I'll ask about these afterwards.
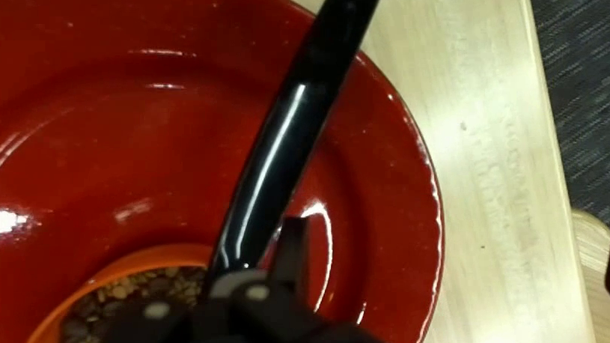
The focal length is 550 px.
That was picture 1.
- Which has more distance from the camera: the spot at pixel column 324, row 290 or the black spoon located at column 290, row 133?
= spot at pixel column 324, row 290
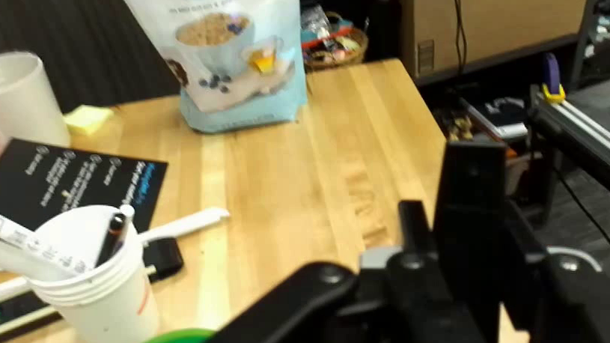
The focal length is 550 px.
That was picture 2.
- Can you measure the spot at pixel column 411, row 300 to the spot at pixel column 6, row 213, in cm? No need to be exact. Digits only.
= 58
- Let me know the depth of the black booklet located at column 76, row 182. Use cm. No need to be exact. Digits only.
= 65
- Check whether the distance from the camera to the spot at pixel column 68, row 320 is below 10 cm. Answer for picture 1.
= no
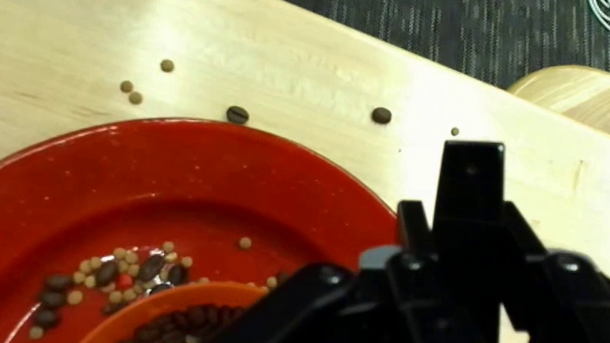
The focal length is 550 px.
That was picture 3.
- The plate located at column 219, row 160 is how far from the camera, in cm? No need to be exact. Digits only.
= 25
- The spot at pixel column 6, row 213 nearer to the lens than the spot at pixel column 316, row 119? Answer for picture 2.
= yes
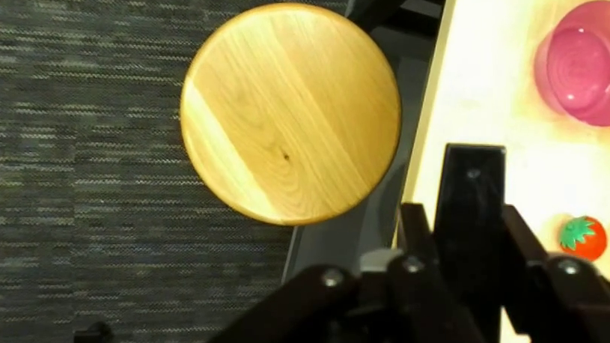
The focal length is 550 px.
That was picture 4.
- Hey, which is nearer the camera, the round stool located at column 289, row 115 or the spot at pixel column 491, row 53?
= spot at pixel column 491, row 53
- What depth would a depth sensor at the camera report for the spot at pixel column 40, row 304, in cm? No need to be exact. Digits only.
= 149
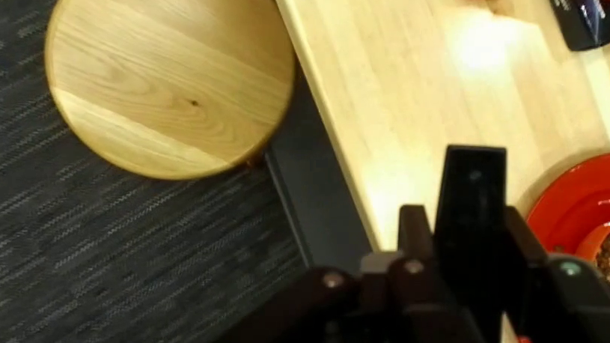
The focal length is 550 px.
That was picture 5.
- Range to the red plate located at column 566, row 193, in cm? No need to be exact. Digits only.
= 51
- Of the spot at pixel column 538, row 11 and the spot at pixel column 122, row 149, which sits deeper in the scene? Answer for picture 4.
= spot at pixel column 122, row 149
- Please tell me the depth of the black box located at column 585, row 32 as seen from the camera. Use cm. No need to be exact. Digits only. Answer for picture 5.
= 50
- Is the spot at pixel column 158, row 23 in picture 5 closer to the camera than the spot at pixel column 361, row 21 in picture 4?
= yes
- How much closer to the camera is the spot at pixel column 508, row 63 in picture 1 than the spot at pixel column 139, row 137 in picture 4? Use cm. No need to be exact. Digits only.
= 124
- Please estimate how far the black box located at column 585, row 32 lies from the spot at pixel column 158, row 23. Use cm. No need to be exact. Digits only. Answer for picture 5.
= 56
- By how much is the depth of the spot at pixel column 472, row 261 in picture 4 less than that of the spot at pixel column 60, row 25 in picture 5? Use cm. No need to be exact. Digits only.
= 63
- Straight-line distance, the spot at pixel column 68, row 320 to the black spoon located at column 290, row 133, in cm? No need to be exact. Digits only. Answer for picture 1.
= 13
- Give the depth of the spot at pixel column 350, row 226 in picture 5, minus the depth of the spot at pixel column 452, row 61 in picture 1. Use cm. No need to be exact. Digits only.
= 124
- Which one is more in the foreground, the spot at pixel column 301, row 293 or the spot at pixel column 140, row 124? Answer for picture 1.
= spot at pixel column 301, row 293
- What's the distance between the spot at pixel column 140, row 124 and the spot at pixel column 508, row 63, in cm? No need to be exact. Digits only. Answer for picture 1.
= 18
